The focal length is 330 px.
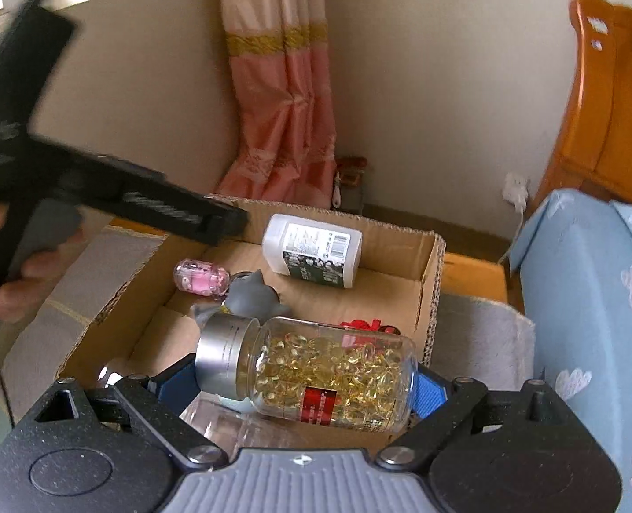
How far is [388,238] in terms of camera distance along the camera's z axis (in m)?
0.308

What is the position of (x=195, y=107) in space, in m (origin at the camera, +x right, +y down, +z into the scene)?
(-0.272, -0.349, 0.661)

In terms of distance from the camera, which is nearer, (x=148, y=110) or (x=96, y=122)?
(x=96, y=122)

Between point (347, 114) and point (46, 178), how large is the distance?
1043mm

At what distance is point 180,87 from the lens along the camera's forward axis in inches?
23.34

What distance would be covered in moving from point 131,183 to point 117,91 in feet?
1.620

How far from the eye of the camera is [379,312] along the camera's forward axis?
1.000 ft

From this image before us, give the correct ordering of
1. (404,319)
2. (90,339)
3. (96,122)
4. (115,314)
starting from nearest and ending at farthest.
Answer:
(90,339), (115,314), (404,319), (96,122)

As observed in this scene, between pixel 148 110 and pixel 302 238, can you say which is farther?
pixel 148 110

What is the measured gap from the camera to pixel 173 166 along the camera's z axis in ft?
2.132

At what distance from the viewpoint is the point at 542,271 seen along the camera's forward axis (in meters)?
0.715

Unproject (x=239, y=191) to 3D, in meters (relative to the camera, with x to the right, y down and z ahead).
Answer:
(-0.193, -0.166, 0.804)

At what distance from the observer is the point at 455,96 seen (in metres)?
0.858

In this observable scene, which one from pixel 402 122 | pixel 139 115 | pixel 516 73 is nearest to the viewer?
pixel 139 115

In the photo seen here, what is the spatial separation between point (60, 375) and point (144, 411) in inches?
7.92

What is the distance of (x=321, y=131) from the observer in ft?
2.767

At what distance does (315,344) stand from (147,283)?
0.729 ft

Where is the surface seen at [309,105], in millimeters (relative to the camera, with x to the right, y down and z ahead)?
(-13, -376, 753)

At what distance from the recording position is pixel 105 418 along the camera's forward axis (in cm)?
7.3

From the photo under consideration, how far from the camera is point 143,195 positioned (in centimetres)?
11.9

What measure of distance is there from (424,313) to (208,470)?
0.783 feet

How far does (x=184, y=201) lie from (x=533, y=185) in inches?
46.31

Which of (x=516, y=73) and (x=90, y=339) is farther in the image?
(x=516, y=73)
